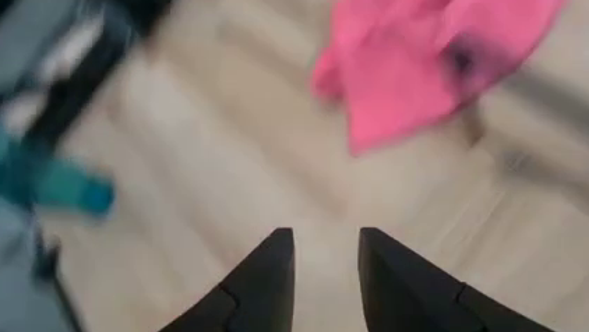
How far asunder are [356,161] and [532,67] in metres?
0.19

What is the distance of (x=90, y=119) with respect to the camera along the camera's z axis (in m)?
0.71

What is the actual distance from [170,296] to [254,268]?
479mm

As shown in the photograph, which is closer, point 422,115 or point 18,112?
point 422,115

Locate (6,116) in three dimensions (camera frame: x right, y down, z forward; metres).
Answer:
(-0.521, -0.089, 0.807)

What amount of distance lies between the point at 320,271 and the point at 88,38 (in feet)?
1.97

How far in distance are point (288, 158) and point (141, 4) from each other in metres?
0.38

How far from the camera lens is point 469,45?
17.04 inches

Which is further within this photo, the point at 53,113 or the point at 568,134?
the point at 53,113

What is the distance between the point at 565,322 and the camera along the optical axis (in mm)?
302

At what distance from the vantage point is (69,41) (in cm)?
80.5

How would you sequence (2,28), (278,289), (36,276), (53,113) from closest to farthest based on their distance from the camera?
(278,289)
(36,276)
(53,113)
(2,28)

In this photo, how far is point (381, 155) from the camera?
458 millimetres

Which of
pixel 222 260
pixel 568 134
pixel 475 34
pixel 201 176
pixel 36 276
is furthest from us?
pixel 36 276

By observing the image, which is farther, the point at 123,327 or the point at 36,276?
the point at 36,276

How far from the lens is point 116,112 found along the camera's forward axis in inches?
27.01

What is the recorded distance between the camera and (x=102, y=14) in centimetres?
77.1

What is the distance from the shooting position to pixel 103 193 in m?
0.62

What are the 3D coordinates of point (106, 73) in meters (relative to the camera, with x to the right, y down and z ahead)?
(-0.303, -0.149, 0.724)

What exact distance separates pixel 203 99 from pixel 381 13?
26.0cm

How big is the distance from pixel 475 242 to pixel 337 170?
168mm

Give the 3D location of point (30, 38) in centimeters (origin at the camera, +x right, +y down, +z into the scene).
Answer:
(-61.5, -29.7, 104.0)

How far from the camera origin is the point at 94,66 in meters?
0.72
